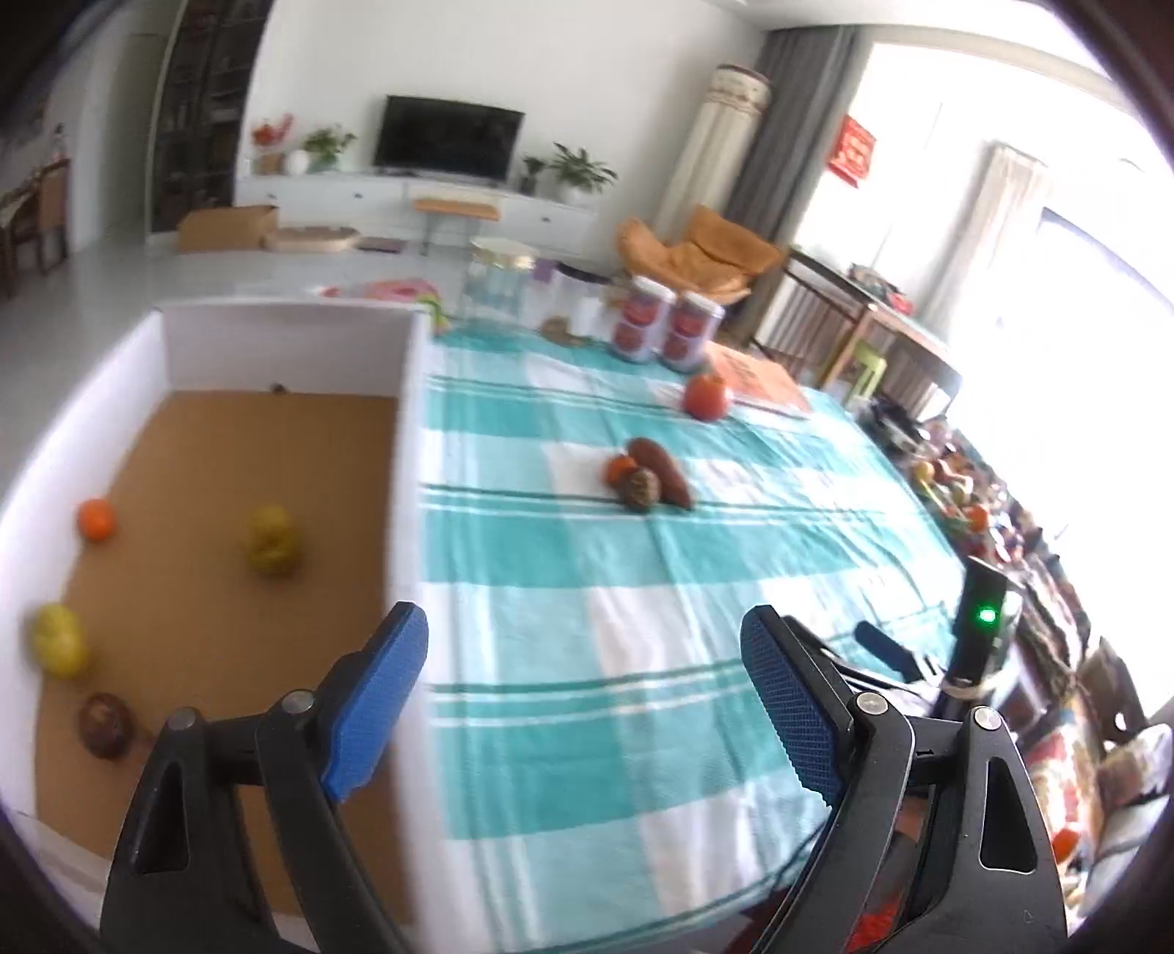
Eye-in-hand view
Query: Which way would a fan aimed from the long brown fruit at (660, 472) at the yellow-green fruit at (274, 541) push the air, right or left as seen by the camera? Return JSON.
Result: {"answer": "left"}
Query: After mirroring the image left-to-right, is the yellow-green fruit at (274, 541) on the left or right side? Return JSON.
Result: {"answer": "right"}
